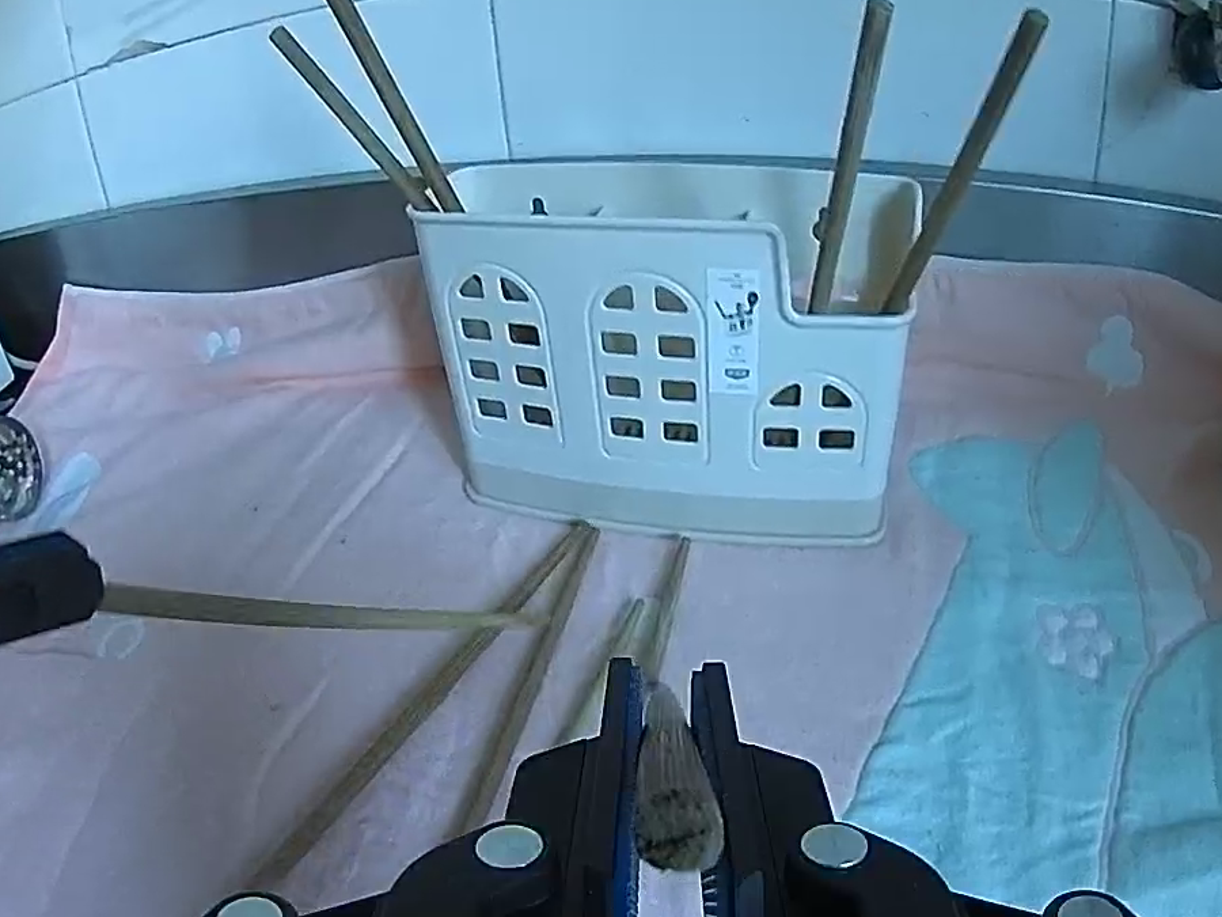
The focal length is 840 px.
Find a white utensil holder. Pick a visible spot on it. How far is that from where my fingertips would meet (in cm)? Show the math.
Where the fingertips would meet: pixel (661, 708), depth ≈ 12.9 cm
White utensil holder: pixel (638, 366), depth ≈ 31.5 cm
Ahead = object depth − fingertip depth = 31.5 − 12.9 = 18.6 cm
Right of the fingertips ≈ -0.7 cm
Down from the fingertips ≈ -7.9 cm
Total distance = √(ahead² + right² + down²) = √(18.6² + (-0.7)² + (-7.9)²) = 20.2 cm
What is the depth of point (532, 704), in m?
0.291
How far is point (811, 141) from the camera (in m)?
0.417
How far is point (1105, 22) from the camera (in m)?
0.340
